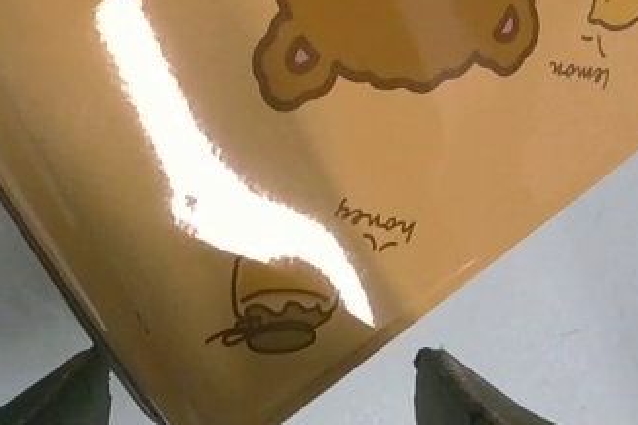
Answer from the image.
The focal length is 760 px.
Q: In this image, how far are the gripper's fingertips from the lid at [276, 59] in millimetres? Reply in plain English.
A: Around 63 mm, I'd say.
